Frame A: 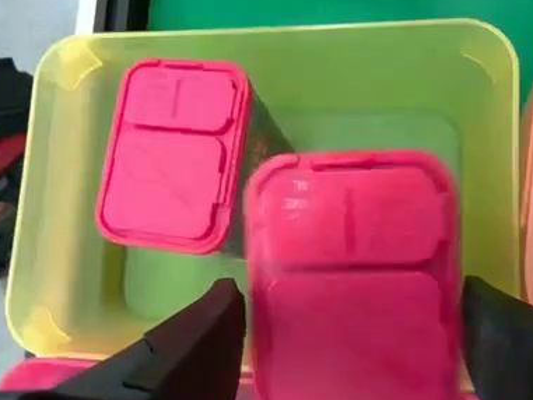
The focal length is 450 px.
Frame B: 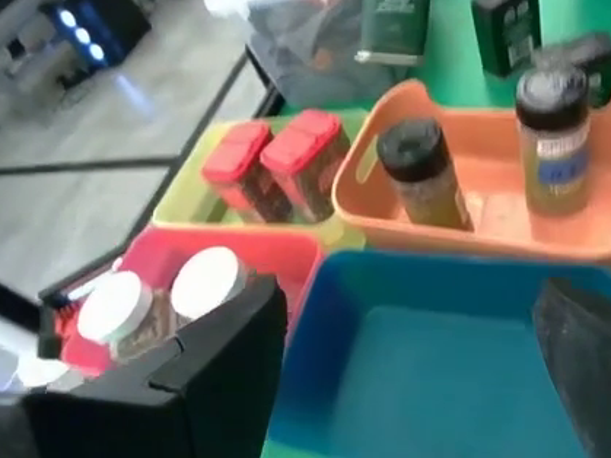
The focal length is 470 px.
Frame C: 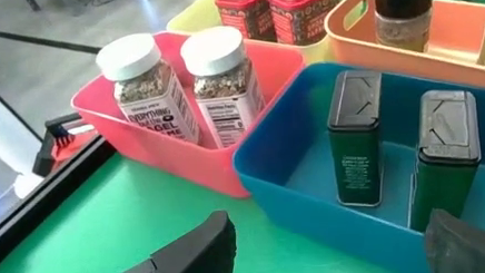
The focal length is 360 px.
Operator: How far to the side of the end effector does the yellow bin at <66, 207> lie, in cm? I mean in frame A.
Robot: 11.4 cm left
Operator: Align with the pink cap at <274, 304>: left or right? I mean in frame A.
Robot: left
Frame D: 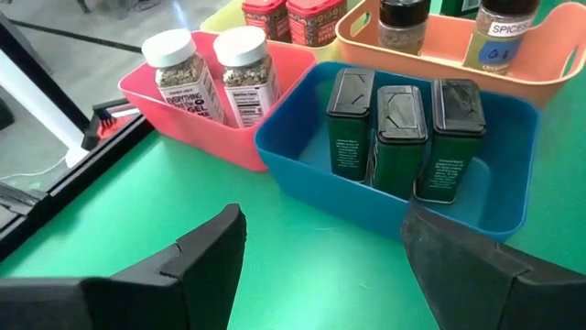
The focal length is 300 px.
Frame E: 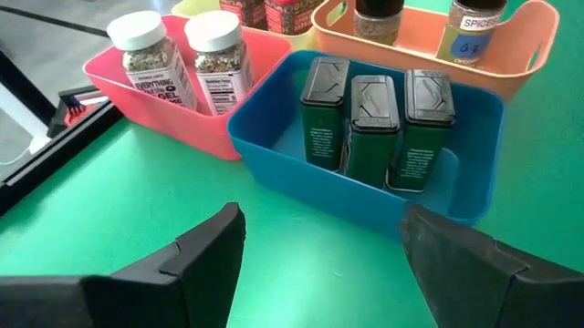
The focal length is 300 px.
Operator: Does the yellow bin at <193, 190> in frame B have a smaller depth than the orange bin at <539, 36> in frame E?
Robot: no
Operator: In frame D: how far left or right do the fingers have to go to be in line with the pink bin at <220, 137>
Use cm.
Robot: 8.1 cm left
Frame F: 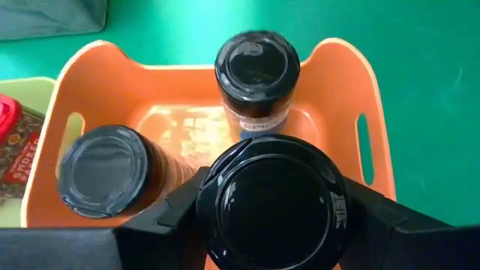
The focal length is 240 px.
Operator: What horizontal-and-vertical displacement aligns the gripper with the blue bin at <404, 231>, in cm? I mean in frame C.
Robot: 4.5 cm right; 3.8 cm down
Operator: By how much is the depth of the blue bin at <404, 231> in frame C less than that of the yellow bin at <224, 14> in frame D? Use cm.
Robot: 22.6 cm
